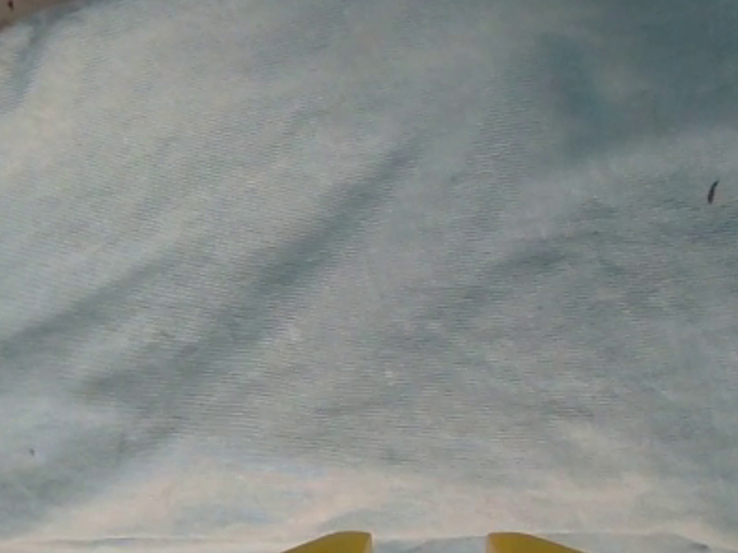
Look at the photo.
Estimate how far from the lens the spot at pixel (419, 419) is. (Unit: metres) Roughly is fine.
0.16 metres.
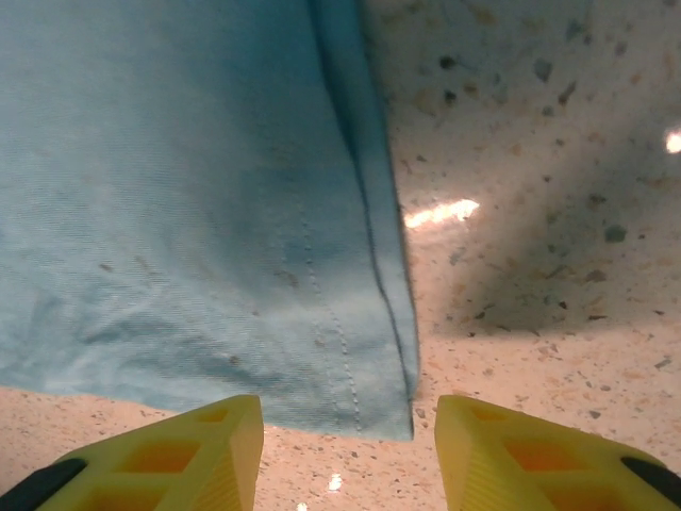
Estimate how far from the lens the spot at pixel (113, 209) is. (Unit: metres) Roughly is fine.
0.10 metres.
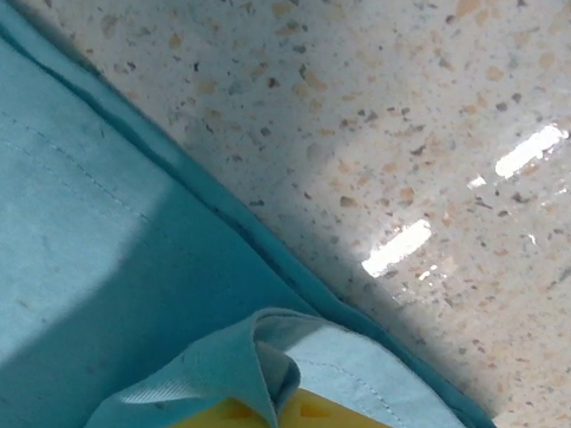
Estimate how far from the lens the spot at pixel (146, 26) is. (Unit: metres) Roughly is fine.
0.09 metres.
